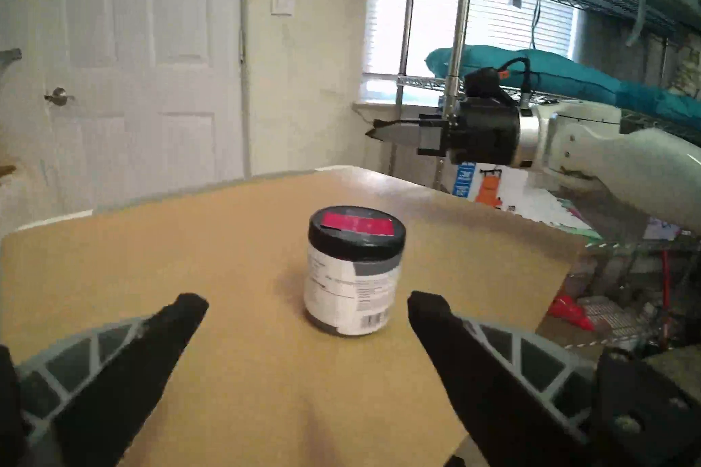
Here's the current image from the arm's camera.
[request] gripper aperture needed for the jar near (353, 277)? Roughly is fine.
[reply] about 7cm
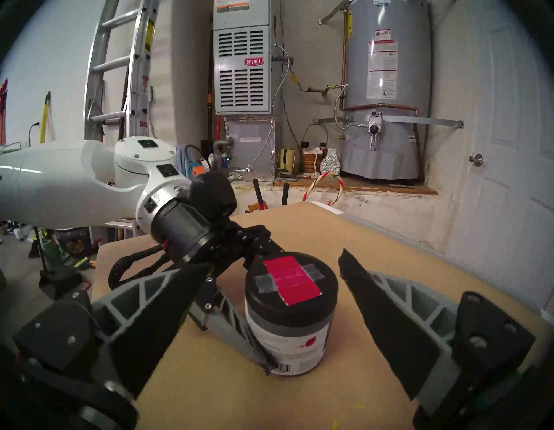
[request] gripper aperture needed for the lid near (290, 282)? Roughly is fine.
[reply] about 7cm
